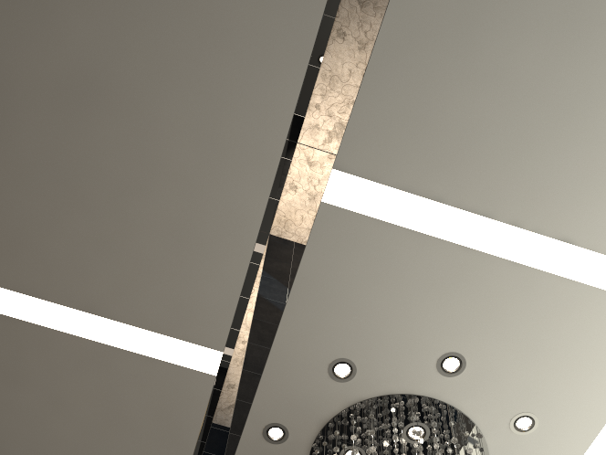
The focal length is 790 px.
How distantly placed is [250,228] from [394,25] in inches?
52.2

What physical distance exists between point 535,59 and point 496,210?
791mm

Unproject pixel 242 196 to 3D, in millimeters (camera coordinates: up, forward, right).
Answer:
(170, 4886, -361)

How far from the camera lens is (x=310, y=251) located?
499 centimetres

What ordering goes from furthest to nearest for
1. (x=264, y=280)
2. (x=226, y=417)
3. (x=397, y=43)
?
1. (x=226, y=417)
2. (x=264, y=280)
3. (x=397, y=43)

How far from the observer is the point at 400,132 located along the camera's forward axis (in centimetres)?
472

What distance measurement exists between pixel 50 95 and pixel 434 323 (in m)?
2.65

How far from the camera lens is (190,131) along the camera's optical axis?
4.76 meters

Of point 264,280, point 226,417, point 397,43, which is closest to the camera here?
point 397,43

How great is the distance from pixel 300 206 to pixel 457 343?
136cm

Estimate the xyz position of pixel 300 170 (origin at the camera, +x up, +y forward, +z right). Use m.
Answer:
(0.31, 4.81, -0.02)

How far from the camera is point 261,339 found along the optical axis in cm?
524

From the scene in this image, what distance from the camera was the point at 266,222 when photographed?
4.94m

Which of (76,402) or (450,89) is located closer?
(450,89)

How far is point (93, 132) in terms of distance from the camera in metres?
4.78

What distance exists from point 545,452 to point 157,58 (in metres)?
3.59

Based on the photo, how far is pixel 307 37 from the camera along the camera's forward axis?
4.56 m

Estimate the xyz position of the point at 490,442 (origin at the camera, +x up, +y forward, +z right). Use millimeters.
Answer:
(-1474, 5470, 1335)

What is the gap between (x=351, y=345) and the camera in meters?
5.23

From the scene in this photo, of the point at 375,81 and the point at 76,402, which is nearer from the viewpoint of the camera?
the point at 375,81

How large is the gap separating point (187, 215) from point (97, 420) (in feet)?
5.74

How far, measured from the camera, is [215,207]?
4.92 meters

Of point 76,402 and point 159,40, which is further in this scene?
point 76,402
